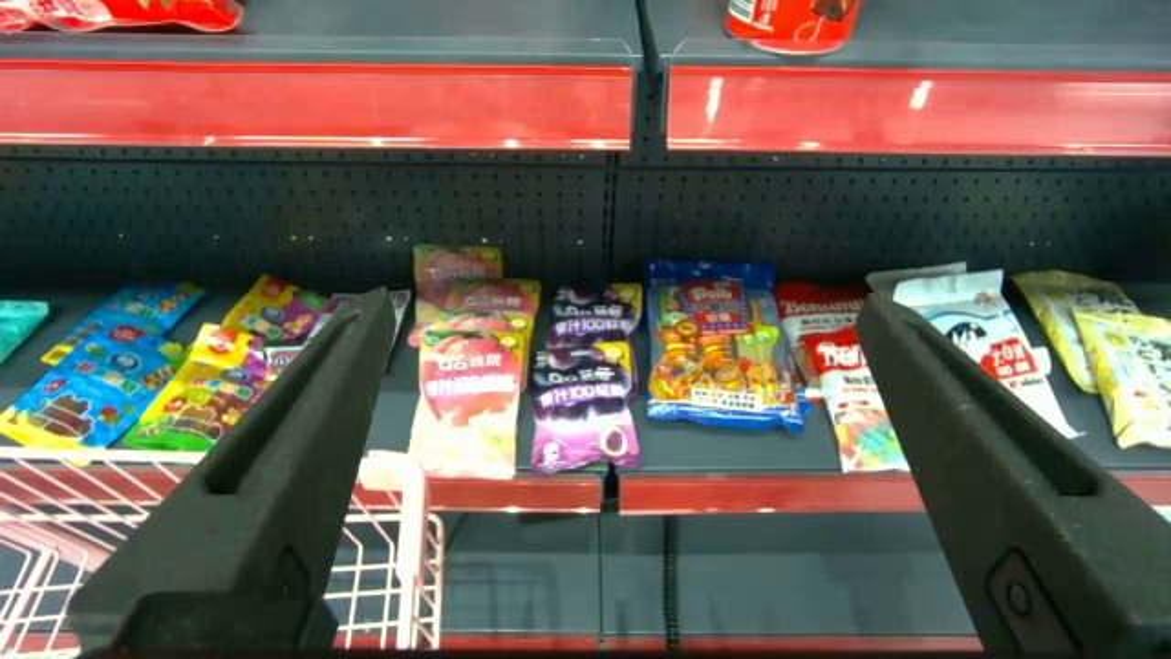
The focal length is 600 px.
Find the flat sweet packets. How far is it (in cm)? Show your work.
Position in the image: (586, 374)
Opposite edges: (534, 408), (627, 404)
Apparent span = √((627 − 534)² + (408 − 404)²) = 93 px
Real span ≈ 9.8 cm
Depth = focal length × real span / apparent span = 600 × 9.8 / 93 = 63.2 cm
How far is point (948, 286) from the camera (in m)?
0.70
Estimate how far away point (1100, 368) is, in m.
0.68
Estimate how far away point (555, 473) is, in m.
0.59
